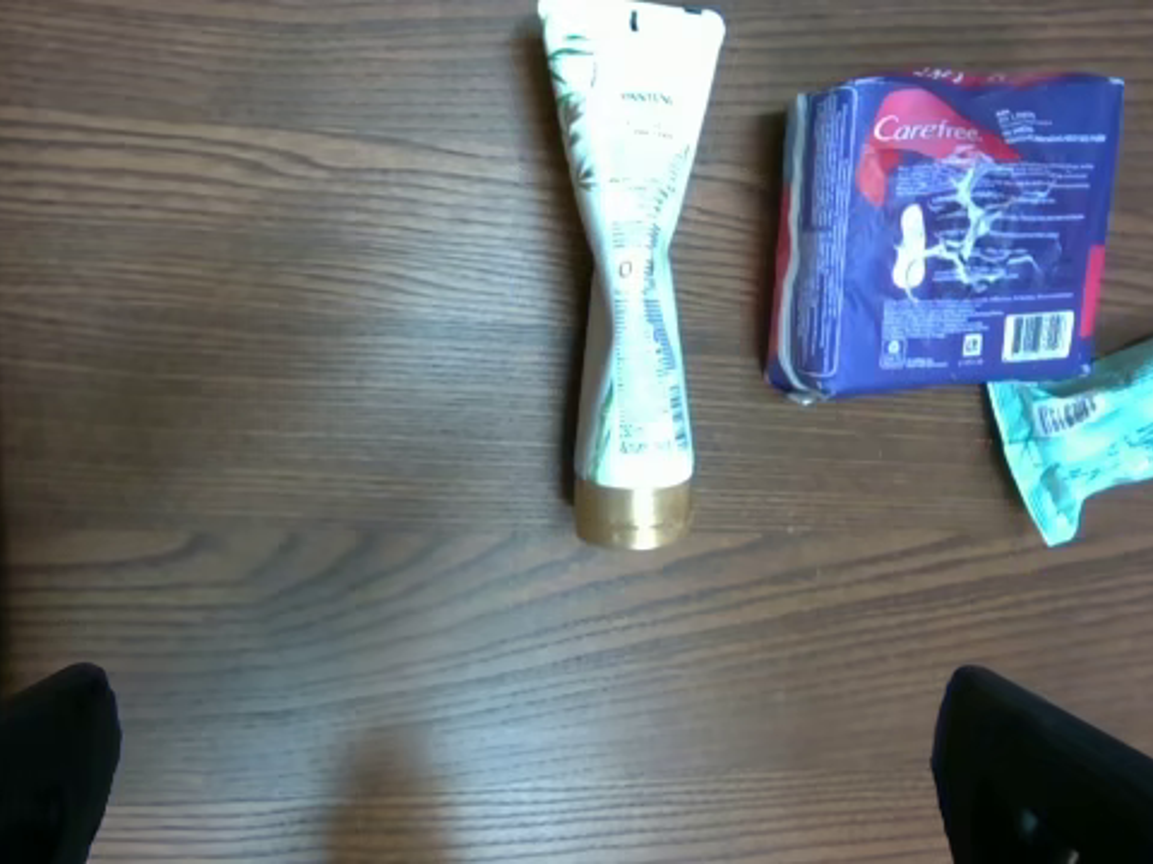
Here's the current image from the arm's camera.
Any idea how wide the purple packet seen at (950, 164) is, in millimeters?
126 mm
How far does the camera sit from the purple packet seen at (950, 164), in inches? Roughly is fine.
11 in
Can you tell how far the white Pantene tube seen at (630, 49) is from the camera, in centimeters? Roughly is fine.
29 cm
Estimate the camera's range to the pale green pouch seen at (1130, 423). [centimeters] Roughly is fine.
36 cm
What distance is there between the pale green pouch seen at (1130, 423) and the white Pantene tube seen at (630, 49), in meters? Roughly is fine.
0.29 m
